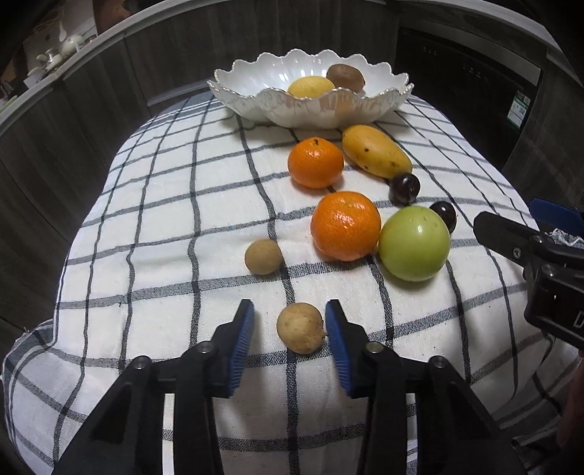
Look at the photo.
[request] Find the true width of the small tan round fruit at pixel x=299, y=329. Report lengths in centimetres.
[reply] 2.3 cm or so.
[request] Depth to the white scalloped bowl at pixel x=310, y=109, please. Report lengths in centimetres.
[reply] The depth is 18.5 cm.
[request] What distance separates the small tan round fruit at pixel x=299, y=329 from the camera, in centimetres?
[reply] That's 10.1 cm.
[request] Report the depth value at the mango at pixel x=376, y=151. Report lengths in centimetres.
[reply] Around 17.3 cm.
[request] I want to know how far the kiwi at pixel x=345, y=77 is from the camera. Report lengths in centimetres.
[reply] Roughly 25.8 cm from the viewpoint.
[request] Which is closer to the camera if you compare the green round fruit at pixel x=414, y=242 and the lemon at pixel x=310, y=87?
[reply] Should be the green round fruit.
